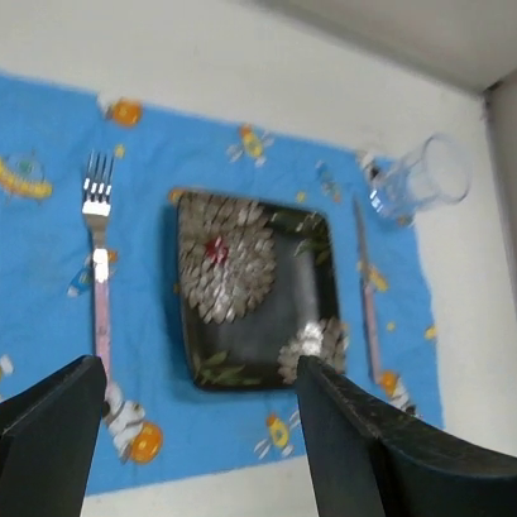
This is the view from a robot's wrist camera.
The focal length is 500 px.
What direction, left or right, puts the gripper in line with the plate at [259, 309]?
right
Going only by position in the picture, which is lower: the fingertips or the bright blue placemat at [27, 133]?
The fingertips
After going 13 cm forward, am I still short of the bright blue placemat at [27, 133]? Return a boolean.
True
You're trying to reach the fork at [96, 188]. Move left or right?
left
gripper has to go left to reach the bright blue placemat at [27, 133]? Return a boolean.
True
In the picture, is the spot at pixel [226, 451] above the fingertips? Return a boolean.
False
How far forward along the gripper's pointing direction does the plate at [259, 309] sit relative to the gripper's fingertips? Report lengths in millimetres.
238
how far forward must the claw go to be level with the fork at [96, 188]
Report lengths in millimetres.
285
